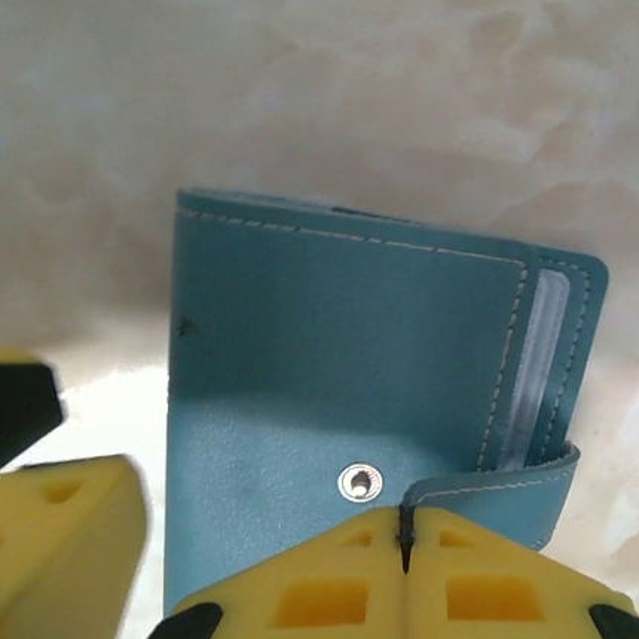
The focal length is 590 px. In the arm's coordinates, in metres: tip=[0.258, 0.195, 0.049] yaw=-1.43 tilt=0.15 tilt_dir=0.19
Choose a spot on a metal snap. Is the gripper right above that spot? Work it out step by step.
Metal snap: pixel (360, 480)
Spot straight below the gripper: (408, 455)
Gap right in the picture ≈ -0.010 m
Gap up in the picture ≈ -0.006 m
Picture right, in the arm's axes = (cos(yaw), sin(yaw)) = (cos(-1.43), sin(-1.43)) = (0.140, -0.990)
Picture up, in the arm's axes = (-sin(yaw), cos(yaw)) = (0.990, 0.140)
Move = gap right · picture right + gap up · picture up = -0.010 · (0.140, -0.990) + (-0.006) · (0.990, 0.140) = (-0.007, 0.009) m
Target = tip + move = (0.258, 0.195) + (-0.007, 0.009) = (0.251, 0.204) m
Distance to move = √((-0.007)² + 0.009²) = 0.011 m
Lined up (within 0.02 m)? 0.011 < 0.02, so yes
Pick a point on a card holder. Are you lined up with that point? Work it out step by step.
Card holder: pixel (412, 351)
Spot straight below the gripper: (408, 455)
Gap right in the picture ≈ 0.001 m
Gap up in the picture ≈ 0.022 m
Picture right, in the arm's axes = (cos(yaw), sin(yaw)) = (cos(-1.43), sin(-1.43)) = (0.140, -0.990)
Picture up, in the arm's axes = (-sin(yaw), cos(yaw)) = (0.990, 0.140)
Move = gap right · picture right + gap up · picture up = 0.001 · (0.140, -0.990) + 0.022 · (0.990, 0.140) = (0.022, 0.002) m
Target = tip + move = (0.258, 0.195) + (0.022, 0.002) = (0.280, 0.197) m
Distance to move = √(0.022² + 0.002²) = 0.022 m
Lined up (within 0.02 m)? 0.022 ≥ 0.02, so no
